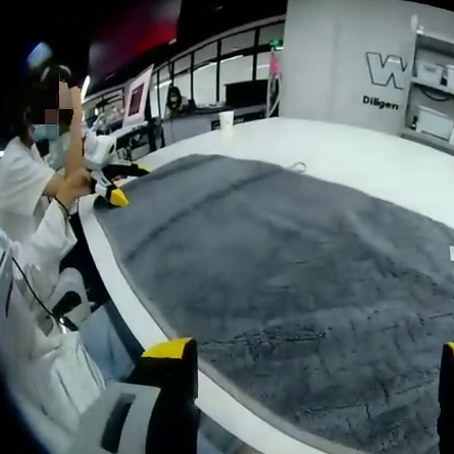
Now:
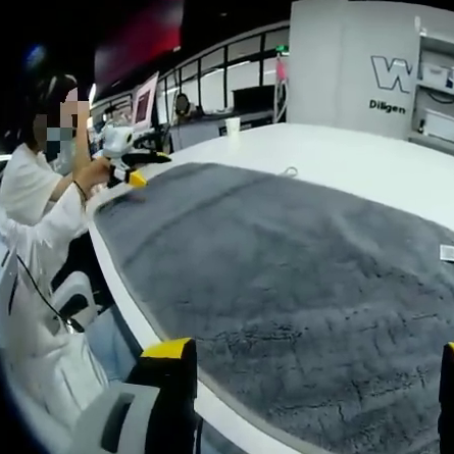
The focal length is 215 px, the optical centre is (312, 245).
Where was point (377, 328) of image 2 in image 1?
[398, 327]
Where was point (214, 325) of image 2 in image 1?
[232, 327]
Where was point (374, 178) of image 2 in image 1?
[381, 176]
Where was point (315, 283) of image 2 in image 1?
[334, 281]
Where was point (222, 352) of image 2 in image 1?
[242, 355]
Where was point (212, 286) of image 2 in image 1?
[226, 284]
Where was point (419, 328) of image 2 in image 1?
[435, 327]
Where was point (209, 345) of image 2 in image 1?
[228, 348]
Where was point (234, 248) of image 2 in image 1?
[246, 244]
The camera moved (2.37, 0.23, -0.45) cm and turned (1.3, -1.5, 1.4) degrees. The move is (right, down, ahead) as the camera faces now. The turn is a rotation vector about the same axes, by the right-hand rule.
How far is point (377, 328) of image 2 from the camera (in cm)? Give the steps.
In image 1: (398, 327)
Lens distortion: too large to triangulate
Depth ~ 16.2 cm
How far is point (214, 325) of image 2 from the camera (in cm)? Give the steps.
In image 1: (232, 327)
Lens distortion: too large to triangulate
Depth ~ 15.8 cm
